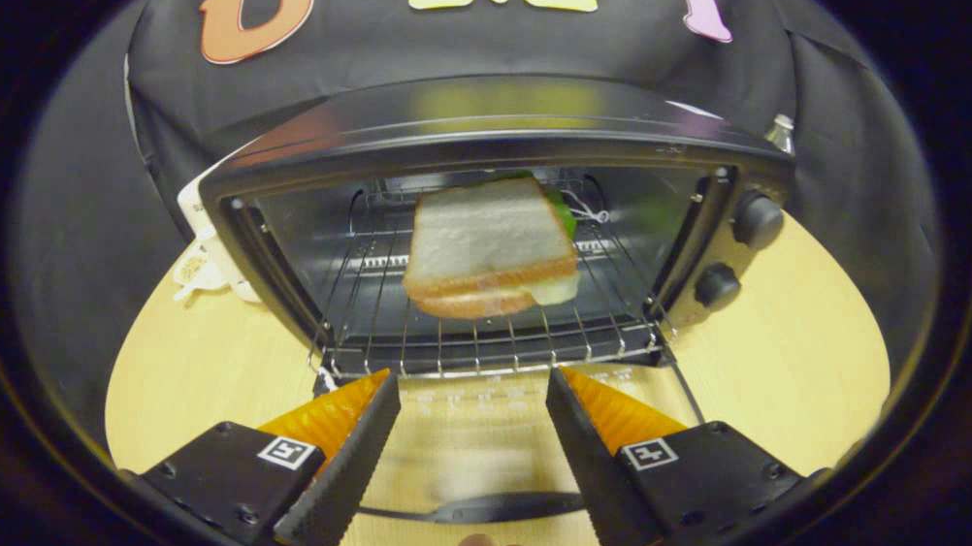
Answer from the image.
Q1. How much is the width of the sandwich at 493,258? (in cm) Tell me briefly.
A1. Close to 9.8 cm.

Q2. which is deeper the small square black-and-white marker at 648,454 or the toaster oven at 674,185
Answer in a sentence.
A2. I think the toaster oven.

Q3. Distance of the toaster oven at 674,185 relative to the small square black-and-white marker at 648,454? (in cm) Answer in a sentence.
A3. The distance is about 16.3 cm.

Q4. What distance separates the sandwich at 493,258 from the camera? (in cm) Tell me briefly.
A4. 17.5 cm from the camera.

